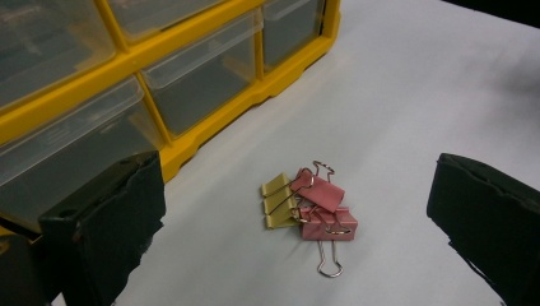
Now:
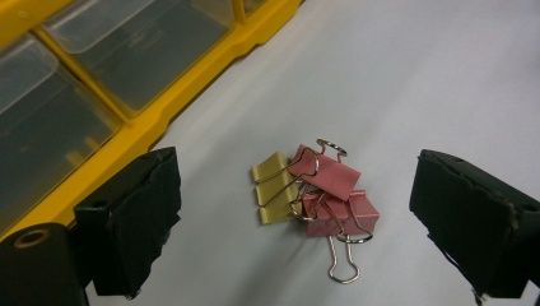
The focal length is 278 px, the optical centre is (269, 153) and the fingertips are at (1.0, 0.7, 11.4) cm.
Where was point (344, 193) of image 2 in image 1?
[332, 206]
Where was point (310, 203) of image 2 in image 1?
[305, 214]
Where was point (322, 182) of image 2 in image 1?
[315, 197]
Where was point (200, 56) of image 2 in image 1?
[227, 101]
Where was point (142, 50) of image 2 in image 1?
[188, 92]
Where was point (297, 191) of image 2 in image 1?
[296, 204]
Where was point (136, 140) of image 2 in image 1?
[173, 158]
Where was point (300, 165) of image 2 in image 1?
[299, 181]
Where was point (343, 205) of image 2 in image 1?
[331, 215]
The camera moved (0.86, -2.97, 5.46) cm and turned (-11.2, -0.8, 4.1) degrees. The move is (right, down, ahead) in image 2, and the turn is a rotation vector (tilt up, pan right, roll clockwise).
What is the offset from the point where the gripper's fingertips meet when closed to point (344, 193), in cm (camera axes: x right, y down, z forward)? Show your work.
Same point in image 1: (332, 206)
Lens distortion: small
With the camera's turn undone = (332, 206) rotated by (11.2, 0.8, -4.1) degrees = (337, 146)
Disparity in y = 146 - 193 = -47 px
Pixels from centre = 146 - 153 = -7 px
Depth = (focal length * move down - pixels from centre * move ahead) / disparity = (278 * (-2.97) - (-7) * 5.46) / (-47) = (-825.66 - (-38.22)) / (-47) = -787.44 / (-47) = 16.8 cm
Right of the camera = (x - centre x) * depth / focal length = (344 - 269) * 16.8 / 278 = 4.5 cm
Down from the camera = (y - centre y) * depth / focal length = (193 - 153) * 16.8 / 278 = 2.4 cm
From the fingertips = (right, down, depth) - fingertips = (4.5, 2.4, 16.8) - (1.0, 0.7, 11.4) = (3.5, 1.7, 5.4) cm
Between the fingers? no
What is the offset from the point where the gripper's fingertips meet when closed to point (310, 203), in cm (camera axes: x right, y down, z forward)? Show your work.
Same point in image 1: (305, 214)
Lens distortion: small
With the camera's turn undone = (305, 214) rotated by (11.2, 0.8, -4.1) degrees = (310, 156)
Disparity in y = 156 - 203 = -47 px
Pixels from centre = 156 - 153 = 3 px
Depth = (focal length * move down - pixels from centre * move ahead) / disparity = (278 * (-2.97) - 3 * 5.46) / (-47) = (-825.66 - 16.38) / (-47) = -842.04 / (-47) = 17.9 cm
Right of the camera = (x - centre x) * depth / focal length = (310 - 269) * 17.9 / 278 = 2.6 cm
Down from the camera = (y - centre y) * depth / focal length = (203 - 153) * 17.9 / 278 = 3.2 cm
From the fingertips = (right, down, depth) - fingertips = (2.6, 3.2, 17.9) - (1.0, 0.7, 11.4) = (1.6, 2.5, 6.5) cm
Between the fingers? no
